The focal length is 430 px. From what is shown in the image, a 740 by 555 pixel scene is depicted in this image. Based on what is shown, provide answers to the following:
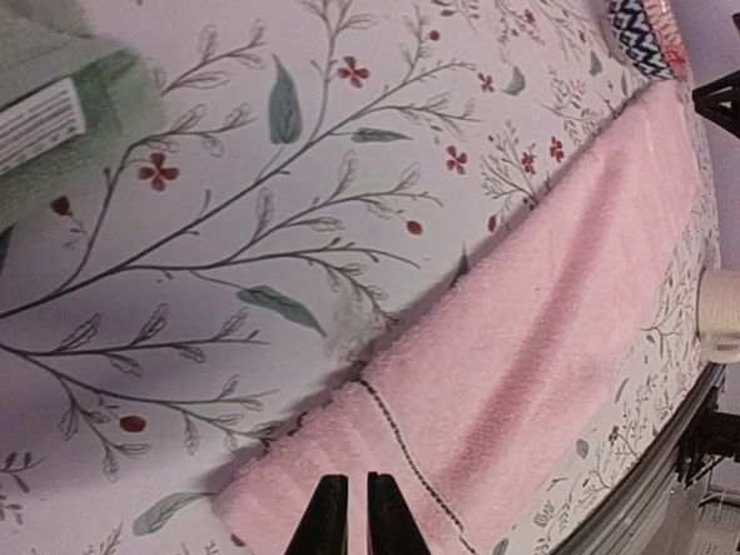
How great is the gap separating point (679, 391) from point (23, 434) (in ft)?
1.865

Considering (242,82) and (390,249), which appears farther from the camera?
(390,249)

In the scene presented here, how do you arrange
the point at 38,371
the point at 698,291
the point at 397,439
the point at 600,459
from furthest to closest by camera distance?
the point at 698,291 > the point at 600,459 > the point at 397,439 > the point at 38,371

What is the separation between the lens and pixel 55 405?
0.101 meters

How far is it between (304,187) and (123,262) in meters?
0.067

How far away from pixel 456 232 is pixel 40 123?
0.537 feet

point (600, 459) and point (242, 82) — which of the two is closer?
point (242, 82)

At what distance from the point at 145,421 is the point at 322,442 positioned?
0.208 ft

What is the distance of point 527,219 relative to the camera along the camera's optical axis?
21.1cm

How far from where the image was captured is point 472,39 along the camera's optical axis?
0.199m

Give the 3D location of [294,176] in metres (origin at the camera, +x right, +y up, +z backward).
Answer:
(-0.026, 0.036, -0.146)

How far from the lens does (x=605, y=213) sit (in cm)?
25.2

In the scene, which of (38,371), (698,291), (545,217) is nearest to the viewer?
(38,371)

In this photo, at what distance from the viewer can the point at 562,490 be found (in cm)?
25.0

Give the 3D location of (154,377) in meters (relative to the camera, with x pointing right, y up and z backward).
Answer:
(-0.067, -0.031, -0.119)

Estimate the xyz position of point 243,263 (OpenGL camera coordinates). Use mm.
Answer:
(-41, 4, -136)

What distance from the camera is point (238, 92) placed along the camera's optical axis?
5.25 inches

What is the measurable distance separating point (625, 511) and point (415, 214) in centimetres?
38.4

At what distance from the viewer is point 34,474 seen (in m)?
0.095

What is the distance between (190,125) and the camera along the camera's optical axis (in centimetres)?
12.5

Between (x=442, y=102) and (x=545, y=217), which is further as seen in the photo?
(x=545, y=217)

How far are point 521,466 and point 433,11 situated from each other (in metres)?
0.239

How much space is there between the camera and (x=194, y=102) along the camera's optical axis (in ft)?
0.411
